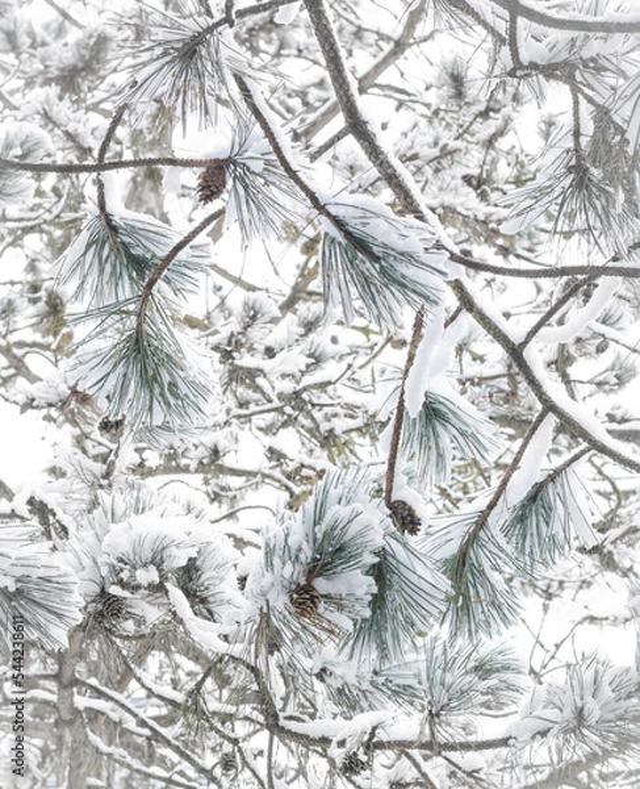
the pine branch @ (401,405) length estimate: 8.7 inches.
the pine branch @ (401,405)_width: 0.3 inches.
